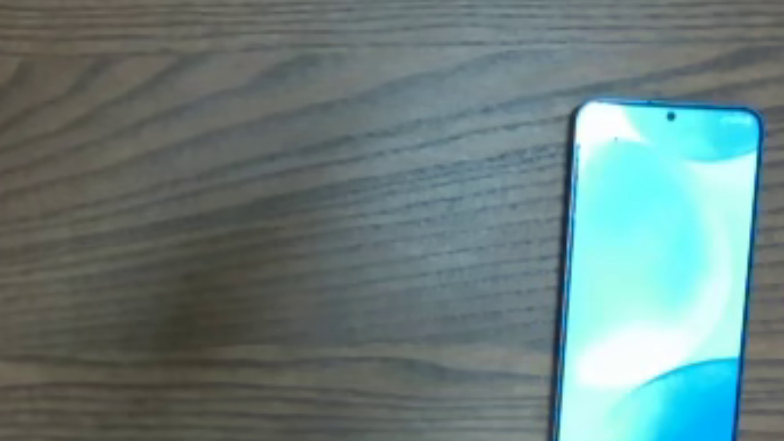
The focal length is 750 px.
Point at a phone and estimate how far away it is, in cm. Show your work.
Location: (664, 156)
Opposite edges: (564, 290), (746, 303)
Apparent span = √((746 - 564)² + (303 - 290)²) = 182 px
Actual span ≈ 7.5 cm
Depth = focal length × actual span / apparent span = 750 × 7.5 / 182 = 30.9 cm
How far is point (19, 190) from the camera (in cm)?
30.3
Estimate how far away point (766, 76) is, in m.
0.301
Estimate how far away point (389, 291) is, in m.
0.307
